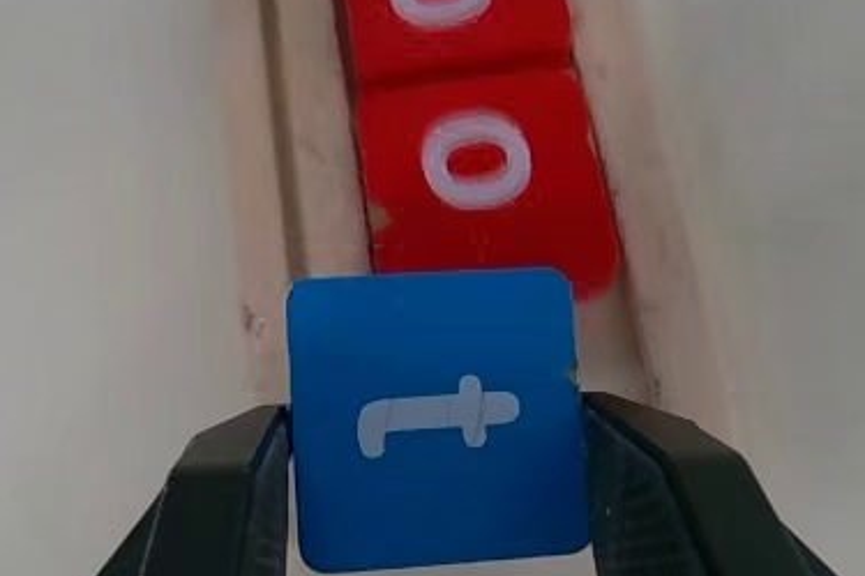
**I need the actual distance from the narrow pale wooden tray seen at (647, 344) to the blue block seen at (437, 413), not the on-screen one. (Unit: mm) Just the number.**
39

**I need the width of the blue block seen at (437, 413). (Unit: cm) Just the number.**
3.0

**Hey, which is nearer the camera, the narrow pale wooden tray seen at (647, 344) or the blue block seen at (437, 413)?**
blue block

